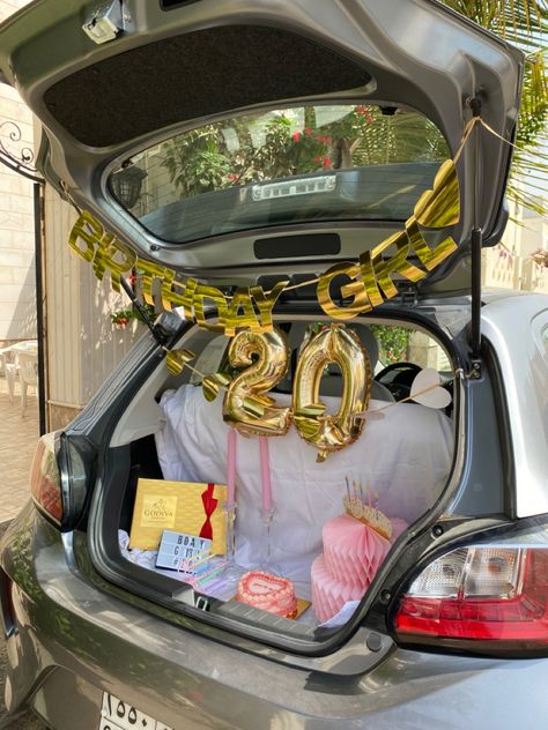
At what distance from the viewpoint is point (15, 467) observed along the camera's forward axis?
15.9ft

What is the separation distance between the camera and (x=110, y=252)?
189 cm

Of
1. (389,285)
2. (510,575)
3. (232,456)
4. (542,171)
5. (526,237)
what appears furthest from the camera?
(526,237)

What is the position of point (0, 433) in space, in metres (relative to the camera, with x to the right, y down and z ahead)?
(-2.71, 0.68, 5.91)

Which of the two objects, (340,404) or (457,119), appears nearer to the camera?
(457,119)

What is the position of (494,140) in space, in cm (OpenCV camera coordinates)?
(42, -43, 114)

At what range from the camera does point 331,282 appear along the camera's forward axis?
1618 mm

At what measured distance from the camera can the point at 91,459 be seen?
5.86 feet

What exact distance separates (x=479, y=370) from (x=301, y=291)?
2.20ft

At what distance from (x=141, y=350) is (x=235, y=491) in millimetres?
578

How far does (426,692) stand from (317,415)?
0.92m

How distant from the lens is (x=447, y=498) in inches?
43.9

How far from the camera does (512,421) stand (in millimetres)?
1160

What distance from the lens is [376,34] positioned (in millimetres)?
1012

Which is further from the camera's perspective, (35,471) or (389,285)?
(35,471)

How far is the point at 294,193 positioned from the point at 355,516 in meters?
0.91

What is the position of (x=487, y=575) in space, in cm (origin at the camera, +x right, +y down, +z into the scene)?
(38, 37, 105)

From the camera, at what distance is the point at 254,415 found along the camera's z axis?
1877mm

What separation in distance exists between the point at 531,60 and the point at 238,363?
2799 millimetres

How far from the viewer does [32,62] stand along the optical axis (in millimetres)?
1281

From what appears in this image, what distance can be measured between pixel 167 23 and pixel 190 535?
144 cm

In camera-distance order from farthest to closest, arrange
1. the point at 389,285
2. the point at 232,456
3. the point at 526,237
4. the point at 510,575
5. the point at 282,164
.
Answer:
1. the point at 526,237
2. the point at 232,456
3. the point at 282,164
4. the point at 389,285
5. the point at 510,575
